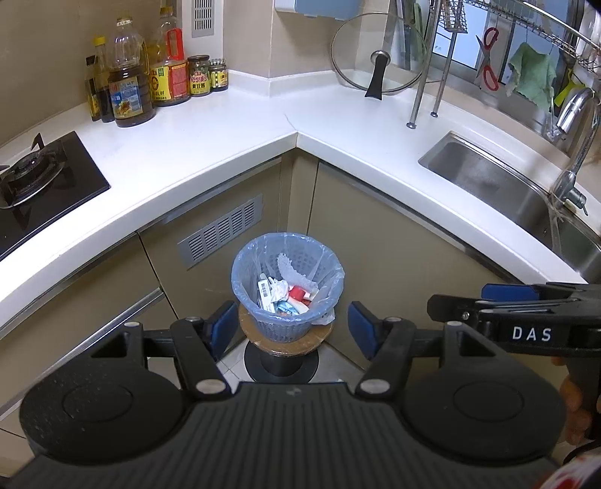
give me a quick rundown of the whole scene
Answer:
It's a kitchen corner with a white countertop, a black cooktop on the left and a sink under a dish rack on the right. Bottles and jars stand against the wall, and a lined bin with some trash in it sits on a round stool down by the cabinets. The gripper is open in the foreground, with someone's hand at the right edge.
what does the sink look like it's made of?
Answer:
It looks like stainless steel.
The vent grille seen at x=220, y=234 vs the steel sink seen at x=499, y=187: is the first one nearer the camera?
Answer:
yes
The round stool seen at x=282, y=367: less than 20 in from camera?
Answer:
no
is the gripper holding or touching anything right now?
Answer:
No, the jaws are open with nothing between them.
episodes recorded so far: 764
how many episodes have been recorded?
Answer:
764 episodes
